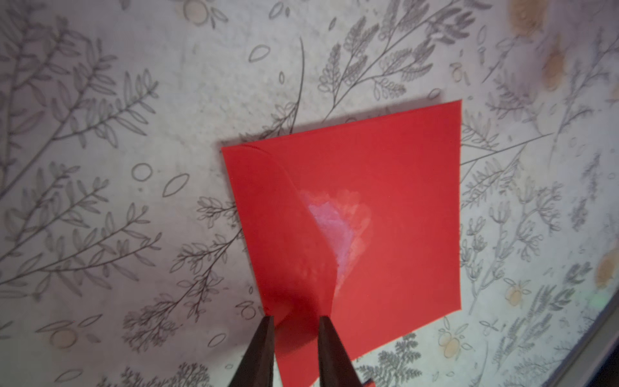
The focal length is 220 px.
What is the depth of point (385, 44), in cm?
9.0
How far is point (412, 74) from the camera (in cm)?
9.5
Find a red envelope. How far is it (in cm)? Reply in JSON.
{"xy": [347, 195], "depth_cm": 9.2}
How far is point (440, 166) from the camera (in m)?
0.104
